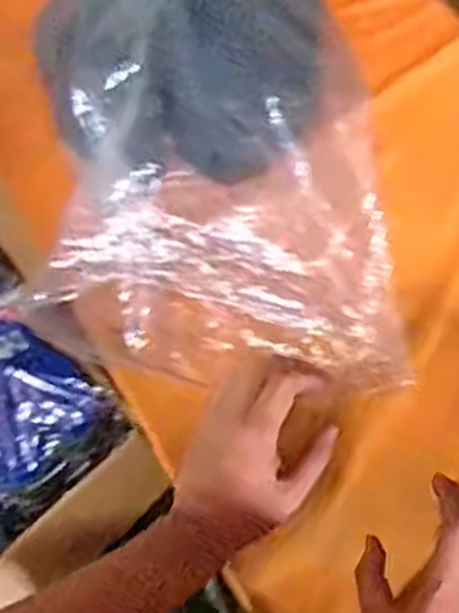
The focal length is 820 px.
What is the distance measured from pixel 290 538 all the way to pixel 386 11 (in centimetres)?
58.4

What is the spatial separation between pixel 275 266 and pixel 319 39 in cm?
27.3

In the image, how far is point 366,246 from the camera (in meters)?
0.78

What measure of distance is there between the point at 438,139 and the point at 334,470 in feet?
1.14

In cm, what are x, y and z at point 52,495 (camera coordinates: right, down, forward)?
(-23.8, 25.5, 114.3)

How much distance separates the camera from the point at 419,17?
3.039 ft

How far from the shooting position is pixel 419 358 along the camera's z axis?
0.79 meters

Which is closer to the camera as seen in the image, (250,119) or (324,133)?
(250,119)

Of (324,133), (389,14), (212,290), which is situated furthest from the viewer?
(389,14)

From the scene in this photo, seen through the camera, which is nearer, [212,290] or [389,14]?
[212,290]

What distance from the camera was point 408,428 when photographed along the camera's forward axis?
759 millimetres

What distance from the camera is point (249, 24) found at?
0.73 m

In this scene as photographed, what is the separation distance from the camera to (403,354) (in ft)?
2.58

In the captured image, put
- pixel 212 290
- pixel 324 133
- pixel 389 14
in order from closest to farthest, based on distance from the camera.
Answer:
pixel 212 290 → pixel 324 133 → pixel 389 14

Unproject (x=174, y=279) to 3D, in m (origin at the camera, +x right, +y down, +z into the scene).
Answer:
(-0.042, -0.022, 0.646)

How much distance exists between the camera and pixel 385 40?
0.90 metres

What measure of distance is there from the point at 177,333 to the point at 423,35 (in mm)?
448

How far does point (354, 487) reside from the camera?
739mm

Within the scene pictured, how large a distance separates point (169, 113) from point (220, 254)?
131 millimetres

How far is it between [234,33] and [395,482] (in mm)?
424

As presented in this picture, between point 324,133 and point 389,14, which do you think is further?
point 389,14

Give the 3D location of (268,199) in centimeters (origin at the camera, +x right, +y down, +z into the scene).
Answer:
(3.6, -9.8, 74.7)

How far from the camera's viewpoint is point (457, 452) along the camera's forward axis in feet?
2.46
